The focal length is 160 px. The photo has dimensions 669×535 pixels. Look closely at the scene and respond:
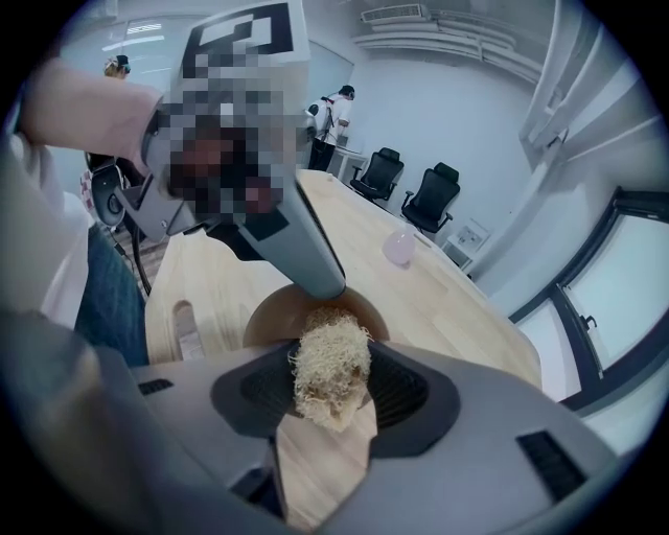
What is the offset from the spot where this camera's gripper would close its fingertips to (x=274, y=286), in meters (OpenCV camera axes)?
(-0.090, -0.015, 0.138)

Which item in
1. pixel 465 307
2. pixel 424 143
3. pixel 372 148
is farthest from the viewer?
pixel 372 148

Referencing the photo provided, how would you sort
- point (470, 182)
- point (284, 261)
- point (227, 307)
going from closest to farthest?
point (284, 261), point (227, 307), point (470, 182)

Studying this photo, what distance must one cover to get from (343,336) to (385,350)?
0.028m

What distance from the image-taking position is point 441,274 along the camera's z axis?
412mm

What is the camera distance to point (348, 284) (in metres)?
0.288

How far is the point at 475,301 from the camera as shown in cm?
36.6

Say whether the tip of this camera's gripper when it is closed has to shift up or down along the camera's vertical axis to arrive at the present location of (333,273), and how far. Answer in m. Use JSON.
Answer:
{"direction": "up", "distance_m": 0.047}

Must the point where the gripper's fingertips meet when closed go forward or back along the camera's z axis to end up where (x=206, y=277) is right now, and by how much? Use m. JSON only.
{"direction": "forward", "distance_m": 0.110}

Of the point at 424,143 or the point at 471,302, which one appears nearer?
the point at 471,302

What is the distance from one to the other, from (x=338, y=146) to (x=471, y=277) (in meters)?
2.880

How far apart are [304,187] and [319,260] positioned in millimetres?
605

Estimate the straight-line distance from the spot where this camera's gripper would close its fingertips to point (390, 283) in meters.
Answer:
0.249

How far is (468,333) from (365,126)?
3.190 meters

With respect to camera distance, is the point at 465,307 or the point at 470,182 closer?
the point at 465,307

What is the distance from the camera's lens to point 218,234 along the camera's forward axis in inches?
4.52

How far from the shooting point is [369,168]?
2178 mm

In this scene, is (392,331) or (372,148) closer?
(392,331)

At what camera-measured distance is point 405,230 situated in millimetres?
362

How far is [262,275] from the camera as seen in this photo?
0.833 feet

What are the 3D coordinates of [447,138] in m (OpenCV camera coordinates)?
(1.530, -1.684, 1.504)

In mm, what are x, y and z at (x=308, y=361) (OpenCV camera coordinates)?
(-15, 56, 81)

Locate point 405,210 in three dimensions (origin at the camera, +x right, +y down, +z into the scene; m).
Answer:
(0.903, -0.675, 1.858)

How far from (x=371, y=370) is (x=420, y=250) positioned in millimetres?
483

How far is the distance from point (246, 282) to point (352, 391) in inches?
8.80

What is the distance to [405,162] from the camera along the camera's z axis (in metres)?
2.023

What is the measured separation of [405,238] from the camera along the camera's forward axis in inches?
14.18
